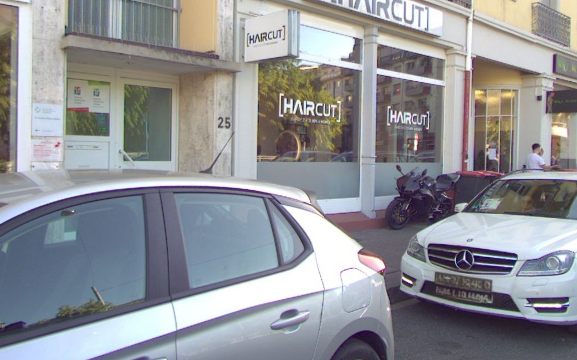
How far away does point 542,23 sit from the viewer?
15.1 metres

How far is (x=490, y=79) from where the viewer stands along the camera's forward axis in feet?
51.8

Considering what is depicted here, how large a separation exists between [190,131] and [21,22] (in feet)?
9.47

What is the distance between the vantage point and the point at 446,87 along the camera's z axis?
40.6 ft

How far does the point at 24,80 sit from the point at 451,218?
4.84 metres

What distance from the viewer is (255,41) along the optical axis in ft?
25.3

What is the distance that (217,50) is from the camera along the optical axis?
7.59 metres

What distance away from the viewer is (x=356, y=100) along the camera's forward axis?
10.4 m

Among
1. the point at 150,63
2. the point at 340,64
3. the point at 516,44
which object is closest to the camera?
the point at 150,63

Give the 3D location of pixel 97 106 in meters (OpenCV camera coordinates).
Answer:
(-2.59, -0.95, 7.26)

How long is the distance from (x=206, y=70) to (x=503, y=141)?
41.6ft

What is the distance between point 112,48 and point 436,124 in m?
8.01

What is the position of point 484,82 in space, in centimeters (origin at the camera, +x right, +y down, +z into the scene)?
(544, -263, 1583)

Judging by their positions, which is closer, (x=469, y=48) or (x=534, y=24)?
(x=469, y=48)

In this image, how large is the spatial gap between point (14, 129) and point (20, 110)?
273 millimetres

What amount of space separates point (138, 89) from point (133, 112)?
0.41 metres

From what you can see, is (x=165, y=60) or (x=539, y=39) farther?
(x=539, y=39)

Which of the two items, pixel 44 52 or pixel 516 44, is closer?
pixel 44 52

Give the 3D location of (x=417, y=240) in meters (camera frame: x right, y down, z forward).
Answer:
(1.33, 0.60, 5.92)

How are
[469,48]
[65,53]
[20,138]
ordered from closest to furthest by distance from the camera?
[20,138] → [65,53] → [469,48]

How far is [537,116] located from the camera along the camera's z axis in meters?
15.8

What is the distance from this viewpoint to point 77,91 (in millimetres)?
7051

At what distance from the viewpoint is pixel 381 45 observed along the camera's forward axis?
40.9ft
